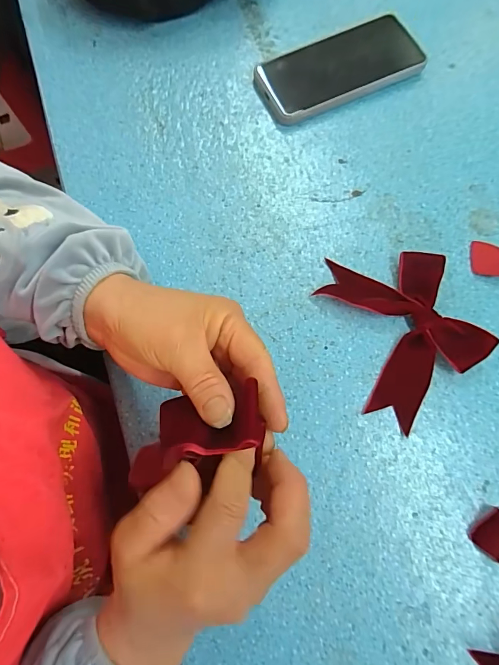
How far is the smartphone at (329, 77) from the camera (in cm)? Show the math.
Opposite edges: (261, 100), (412, 38)
True span parallel to the image plane ≈ 16.6 cm
Span in the image = √((412 − 261)² + (100 − 38)²) = 163 px
Focal length ≈ 390 px
Depth = focal length × true span / span in the image = 390 × 16.6 / 163 = 39.7 cm
